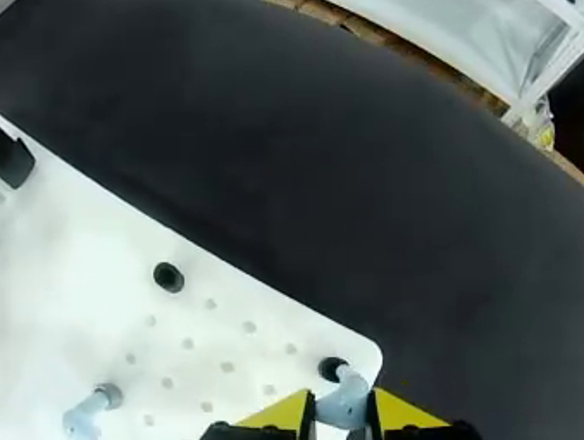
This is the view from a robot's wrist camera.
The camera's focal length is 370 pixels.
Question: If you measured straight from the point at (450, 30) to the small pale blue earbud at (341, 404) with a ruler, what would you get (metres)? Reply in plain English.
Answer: approx 1.444 metres

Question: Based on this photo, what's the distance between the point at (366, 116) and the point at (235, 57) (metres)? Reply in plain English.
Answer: Best guess: 0.092 metres.

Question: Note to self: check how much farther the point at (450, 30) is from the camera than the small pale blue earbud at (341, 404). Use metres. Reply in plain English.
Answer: Approximately 1.062 metres.

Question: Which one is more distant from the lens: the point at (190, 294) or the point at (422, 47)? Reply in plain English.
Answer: That would be the point at (422, 47).

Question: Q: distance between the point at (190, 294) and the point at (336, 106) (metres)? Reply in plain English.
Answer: I get 0.133 metres.

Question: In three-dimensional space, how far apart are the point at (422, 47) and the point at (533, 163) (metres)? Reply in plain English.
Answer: They're about 1.159 metres apart.

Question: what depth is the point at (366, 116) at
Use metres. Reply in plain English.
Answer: The point at (366, 116) sits about 0.208 metres away.

